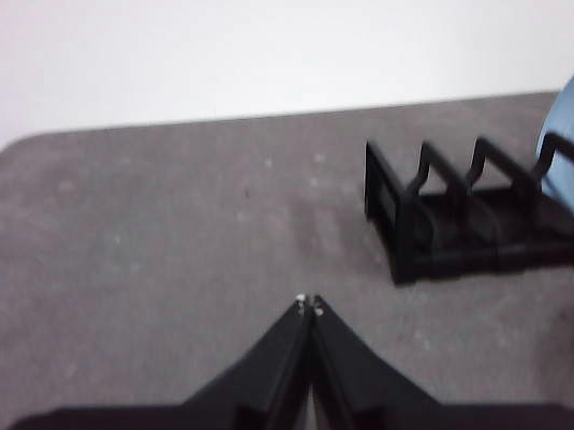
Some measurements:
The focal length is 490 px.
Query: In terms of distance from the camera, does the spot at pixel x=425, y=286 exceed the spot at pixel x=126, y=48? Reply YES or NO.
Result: NO
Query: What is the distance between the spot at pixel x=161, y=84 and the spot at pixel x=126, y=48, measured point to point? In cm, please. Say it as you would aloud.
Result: Seven centimetres
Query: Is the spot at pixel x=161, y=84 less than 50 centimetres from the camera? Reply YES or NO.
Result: NO
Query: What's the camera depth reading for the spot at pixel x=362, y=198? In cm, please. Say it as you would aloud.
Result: Fifty-one centimetres
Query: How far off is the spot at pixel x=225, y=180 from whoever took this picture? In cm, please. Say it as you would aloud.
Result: Fifty-six centimetres
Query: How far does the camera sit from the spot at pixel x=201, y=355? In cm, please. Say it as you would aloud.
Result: Thirty-three centimetres
